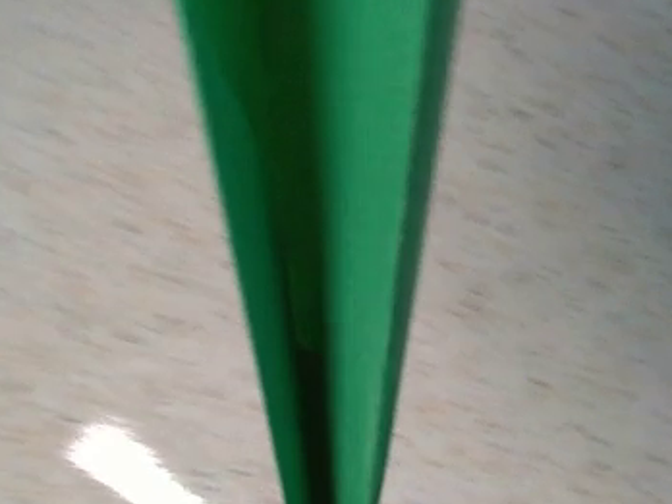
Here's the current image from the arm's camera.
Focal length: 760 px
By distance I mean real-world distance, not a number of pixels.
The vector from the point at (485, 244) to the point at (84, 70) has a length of 17 cm.
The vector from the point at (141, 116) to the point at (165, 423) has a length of 11 cm.
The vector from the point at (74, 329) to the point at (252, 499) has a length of 9 cm.
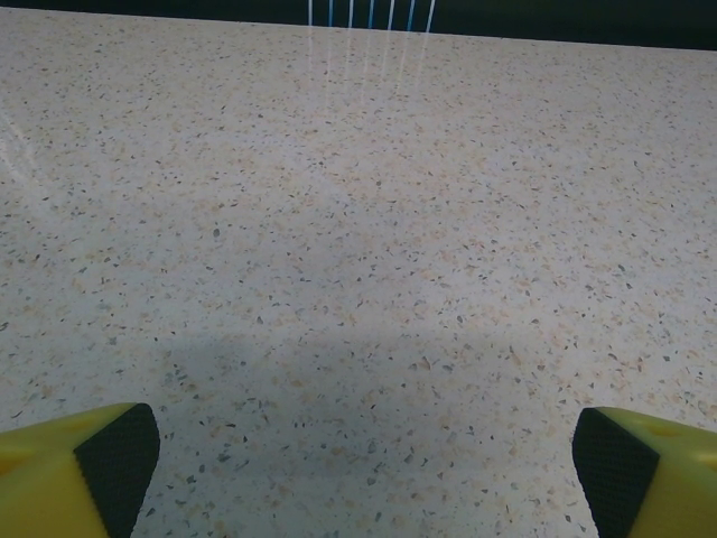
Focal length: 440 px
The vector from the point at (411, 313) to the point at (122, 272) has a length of 14 cm.
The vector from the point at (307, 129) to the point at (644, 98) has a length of 28 cm.
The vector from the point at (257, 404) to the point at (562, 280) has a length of 16 cm.
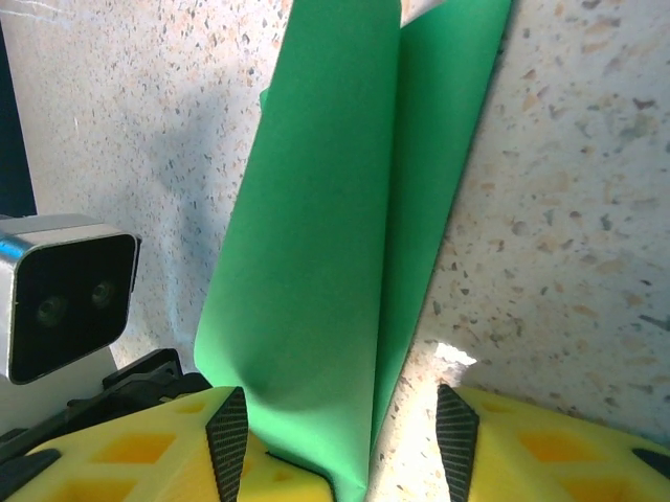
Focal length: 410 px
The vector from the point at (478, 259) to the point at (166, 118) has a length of 17 cm.
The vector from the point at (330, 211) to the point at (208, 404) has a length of 4 cm.
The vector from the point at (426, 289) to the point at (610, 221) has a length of 4 cm.
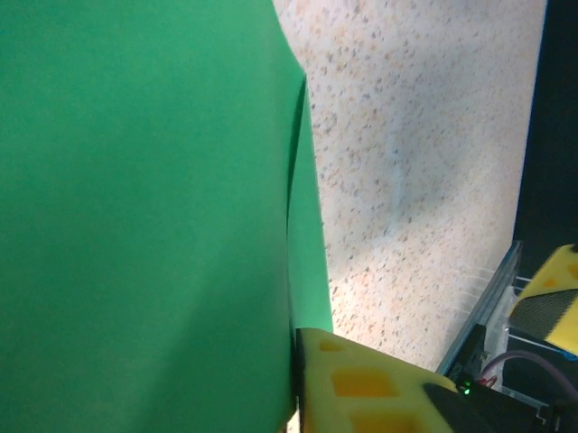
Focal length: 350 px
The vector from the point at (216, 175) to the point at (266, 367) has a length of 4 cm.
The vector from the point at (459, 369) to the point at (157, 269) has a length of 34 cm.
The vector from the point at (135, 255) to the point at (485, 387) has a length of 34 cm.
